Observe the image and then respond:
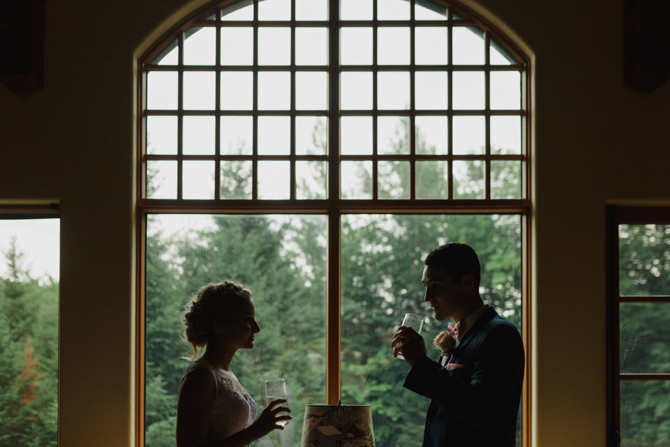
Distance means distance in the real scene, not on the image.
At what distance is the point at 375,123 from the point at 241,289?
1.51m

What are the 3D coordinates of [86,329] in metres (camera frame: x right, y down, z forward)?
(-1.30, 0.56, 3.26)

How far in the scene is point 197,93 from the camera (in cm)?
353

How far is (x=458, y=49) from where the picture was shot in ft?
11.7

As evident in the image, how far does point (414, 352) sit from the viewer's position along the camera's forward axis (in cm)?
217

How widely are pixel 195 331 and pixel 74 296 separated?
124 cm

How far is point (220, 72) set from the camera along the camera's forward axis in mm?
3535

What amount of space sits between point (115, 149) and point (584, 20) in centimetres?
264

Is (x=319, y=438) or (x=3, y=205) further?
(x=3, y=205)

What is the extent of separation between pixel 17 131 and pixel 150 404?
1633mm

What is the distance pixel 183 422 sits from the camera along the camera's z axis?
2158 millimetres

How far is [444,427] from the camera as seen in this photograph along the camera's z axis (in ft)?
7.16

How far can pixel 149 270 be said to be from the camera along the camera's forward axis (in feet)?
11.3

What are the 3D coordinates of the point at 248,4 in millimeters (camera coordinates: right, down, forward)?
(-500, -1260, 3584)

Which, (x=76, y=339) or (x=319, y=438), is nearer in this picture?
(x=319, y=438)

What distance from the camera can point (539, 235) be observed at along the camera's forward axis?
3344 mm

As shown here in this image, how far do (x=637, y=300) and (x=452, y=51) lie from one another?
171cm

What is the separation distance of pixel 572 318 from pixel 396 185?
1178mm

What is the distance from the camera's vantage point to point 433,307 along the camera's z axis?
7.71 ft

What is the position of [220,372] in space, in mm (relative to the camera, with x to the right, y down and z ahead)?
(-430, 560, 2336)

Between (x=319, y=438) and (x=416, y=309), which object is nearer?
(x=319, y=438)
